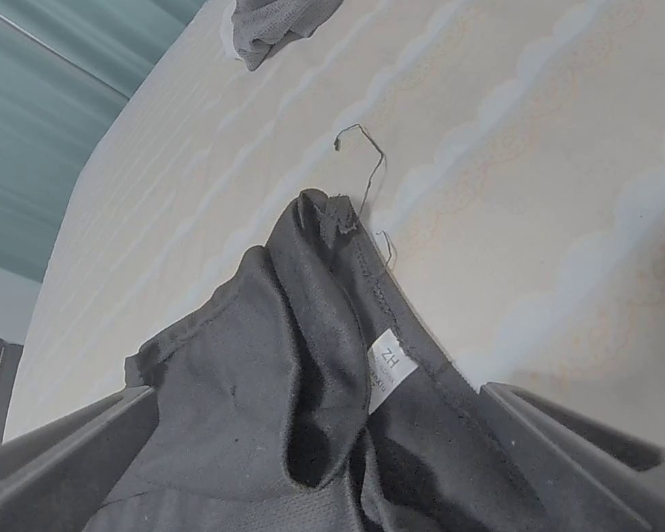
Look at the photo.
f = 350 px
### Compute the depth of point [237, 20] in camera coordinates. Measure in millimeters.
322 millimeters

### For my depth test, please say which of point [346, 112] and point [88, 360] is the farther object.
point [88, 360]

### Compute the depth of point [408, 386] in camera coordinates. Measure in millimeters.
126 millimeters

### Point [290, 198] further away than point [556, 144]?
yes

